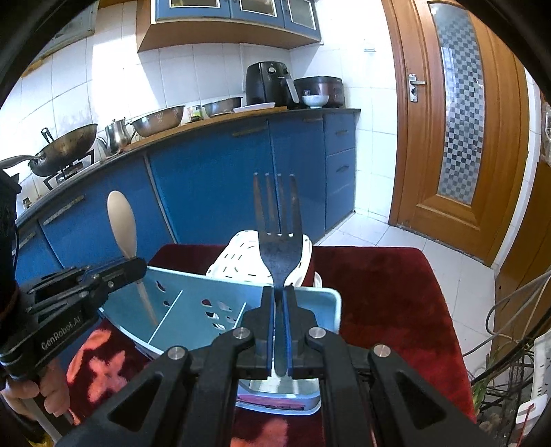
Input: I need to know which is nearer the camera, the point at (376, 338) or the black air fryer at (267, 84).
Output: point at (376, 338)
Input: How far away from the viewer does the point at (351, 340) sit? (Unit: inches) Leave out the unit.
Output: 9.0
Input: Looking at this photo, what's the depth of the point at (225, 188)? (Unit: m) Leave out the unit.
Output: 0.713
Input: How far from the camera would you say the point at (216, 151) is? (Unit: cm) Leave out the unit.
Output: 63.2
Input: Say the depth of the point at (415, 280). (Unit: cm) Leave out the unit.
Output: 28.4
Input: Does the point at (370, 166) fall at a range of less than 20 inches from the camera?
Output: no
